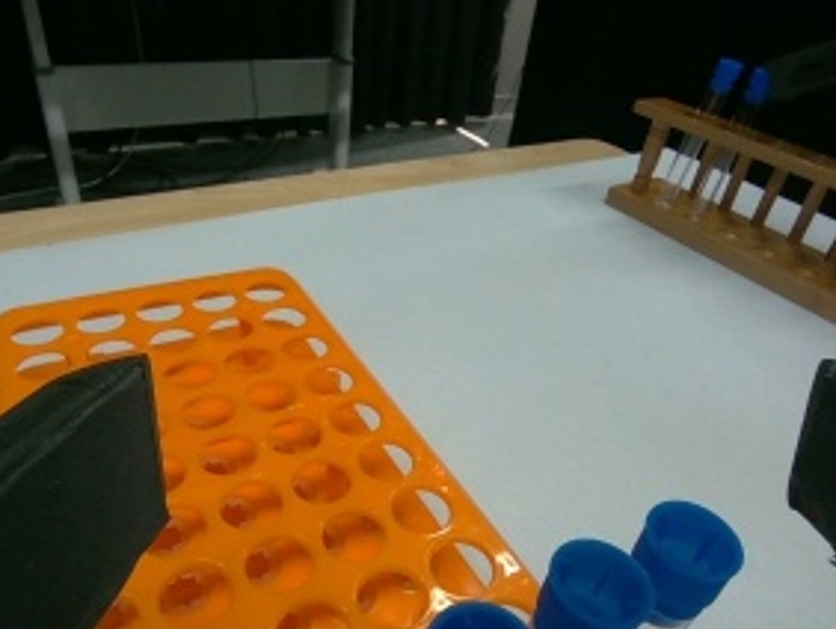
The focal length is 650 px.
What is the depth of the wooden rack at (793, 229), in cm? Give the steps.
Physical size ≈ 9.0 cm
Endpoints: (772, 289), (820, 155)
Apparent size = √((820 − 772)² + (289 − 155)²) = 142 px
Depth = focal length × physical size ÷ apparent size = 650 × 9.0 ÷ 142 = 41.2 cm
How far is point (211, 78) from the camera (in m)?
1.642
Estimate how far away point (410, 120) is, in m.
2.554
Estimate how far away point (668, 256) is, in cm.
47.3
